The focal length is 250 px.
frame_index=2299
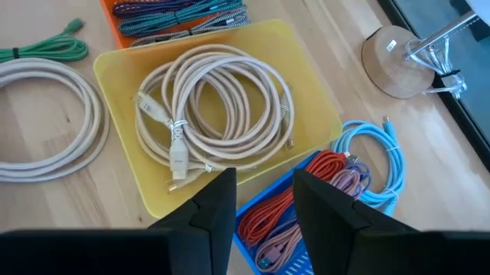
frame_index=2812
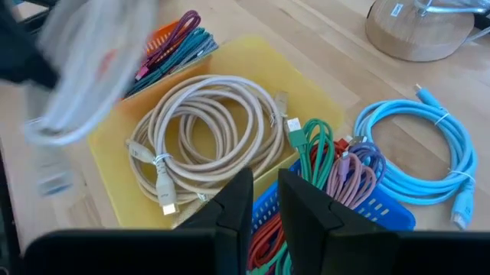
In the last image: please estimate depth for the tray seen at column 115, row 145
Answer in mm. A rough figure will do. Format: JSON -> {"result_mm": 330}
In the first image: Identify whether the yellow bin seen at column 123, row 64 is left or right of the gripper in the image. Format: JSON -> {"result": "left"}
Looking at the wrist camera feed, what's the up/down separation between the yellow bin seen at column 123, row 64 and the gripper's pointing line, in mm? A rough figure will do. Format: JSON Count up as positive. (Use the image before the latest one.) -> {"up_mm": 34}
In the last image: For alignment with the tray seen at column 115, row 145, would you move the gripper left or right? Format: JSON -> {"result": "left"}
